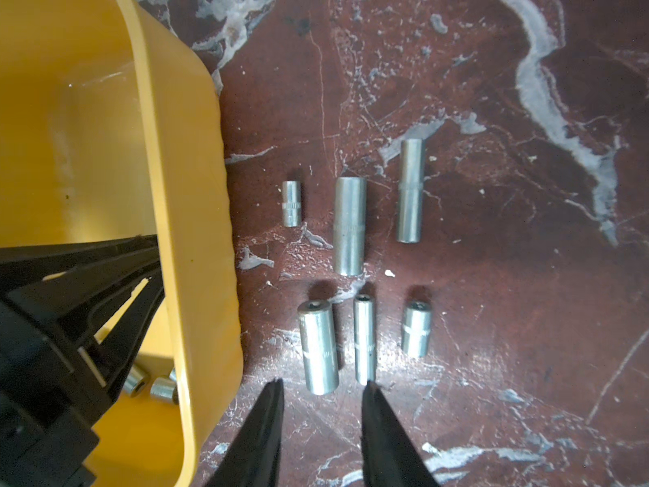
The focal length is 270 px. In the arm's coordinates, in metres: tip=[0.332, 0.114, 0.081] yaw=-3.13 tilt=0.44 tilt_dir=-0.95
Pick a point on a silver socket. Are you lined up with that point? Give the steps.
Silver socket: pixel (316, 317)
Where the gripper would land: (350, 322)
Gap right in the picture ≈ -0.018 m
Gap up in the picture ≈ 0.005 m
Picture right, in the arm's axes = (cos(yaw), sin(yaw)) = (cos(-3.13), sin(-3.13)) = (-1.000, -0.012)
Picture up, in the arm's axes = (-sin(yaw), cos(yaw)) = (0.012, -1.000)
Move = gap right × picture right + gap up × picture up = -0.018 × (-1.000, -0.012) + 0.005 × (0.012, -1.000) = (0.018, -0.005) m
Goal = tip + move = (0.332, 0.114) + (0.018, -0.005) = (0.350, 0.109) m
Distance to move = √(0.018² + (-0.005)²) = 0.019 m
Lined up (within 0.02 m)? 0.019 < 0.02, so yes
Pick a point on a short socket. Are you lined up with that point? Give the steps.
Short socket: pixel (291, 188)
Where the gripper would land: (350, 322)
Gap right in the picture ≈ -0.034 m
Gap up in the picture ≈ 0.070 m
Picture right, in the arm's axes = (cos(yaw), sin(yaw)) = (cos(-3.13), sin(-3.13)) = (-1.000, -0.012)
Picture up, in the arm's axes = (-sin(yaw), cos(yaw)) = (0.012, -1.000)
Move = gap right × picture right + gap up × picture up = -0.034 × (-1.000, -0.012) + 0.070 × (0.012, -1.000) = (0.035, -0.070) m
Goal = tip + move = (0.332, 0.114) + (0.035, -0.070) = (0.367, 0.044) m
Distance to move = √(0.035² + (-0.070)²) = 0.078 m
Lined up (within 0.02 m)? 0.078 ≥ 0.02, so no
